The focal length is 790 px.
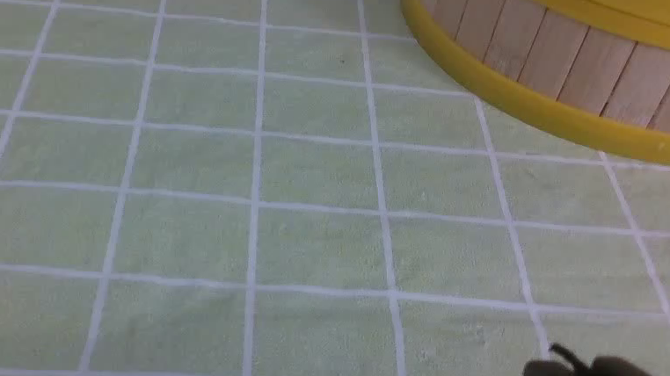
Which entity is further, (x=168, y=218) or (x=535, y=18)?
(x=535, y=18)

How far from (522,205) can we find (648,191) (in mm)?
57

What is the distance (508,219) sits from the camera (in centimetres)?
30.9

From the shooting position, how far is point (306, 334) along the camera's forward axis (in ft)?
0.833

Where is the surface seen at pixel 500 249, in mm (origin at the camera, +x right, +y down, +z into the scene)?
(60, 23, 296)

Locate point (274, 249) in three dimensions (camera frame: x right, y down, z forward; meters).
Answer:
(-0.021, 0.022, 0.278)

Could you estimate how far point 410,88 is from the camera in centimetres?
36.0

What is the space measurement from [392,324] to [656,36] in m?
0.150

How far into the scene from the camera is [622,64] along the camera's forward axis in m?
0.323

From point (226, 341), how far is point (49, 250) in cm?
6.9

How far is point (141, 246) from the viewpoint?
268mm

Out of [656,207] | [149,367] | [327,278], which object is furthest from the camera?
[656,207]

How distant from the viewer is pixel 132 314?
0.813 feet

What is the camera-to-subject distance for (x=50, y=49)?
0.340 metres

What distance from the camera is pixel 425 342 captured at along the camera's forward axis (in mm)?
260

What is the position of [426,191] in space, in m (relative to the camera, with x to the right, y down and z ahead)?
(0.035, 0.002, 0.313)

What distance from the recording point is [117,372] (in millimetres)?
232

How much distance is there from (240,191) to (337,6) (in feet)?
0.474

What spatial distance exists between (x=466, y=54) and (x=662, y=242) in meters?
0.113

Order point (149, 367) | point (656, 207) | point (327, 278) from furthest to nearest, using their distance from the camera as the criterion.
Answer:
1. point (656, 207)
2. point (327, 278)
3. point (149, 367)

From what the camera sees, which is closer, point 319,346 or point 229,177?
point 319,346

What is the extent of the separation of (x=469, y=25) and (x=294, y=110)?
8.6 centimetres

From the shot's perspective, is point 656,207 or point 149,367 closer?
point 149,367
